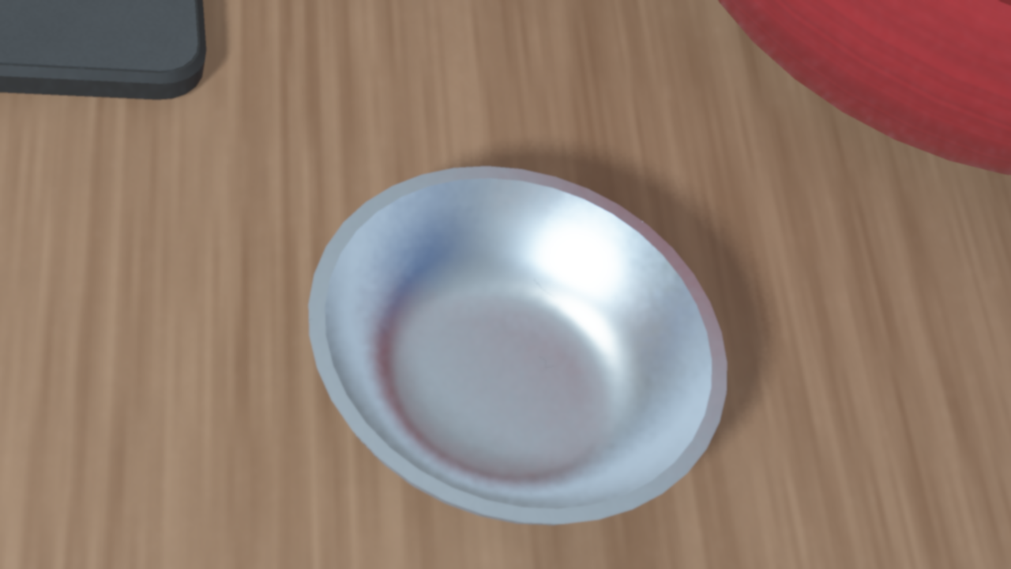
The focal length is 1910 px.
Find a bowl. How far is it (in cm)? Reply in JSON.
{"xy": [517, 345], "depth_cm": 37.2}
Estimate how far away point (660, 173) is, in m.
0.41
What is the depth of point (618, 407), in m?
0.37
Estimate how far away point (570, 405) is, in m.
0.37
